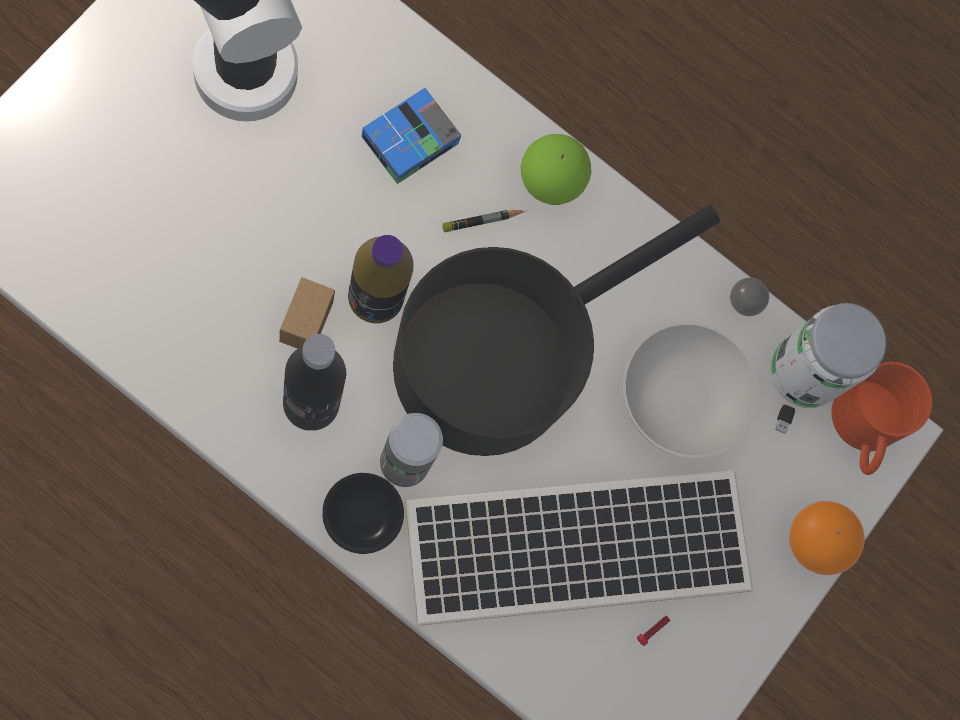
The range from the camera to the spot at (x=862, y=428) is 6 ft.
The range from the camera to the keyboard at (x=576, y=547) is 6 ft.
The range from the camera to the plug at (x=785, y=418) is 6 ft.
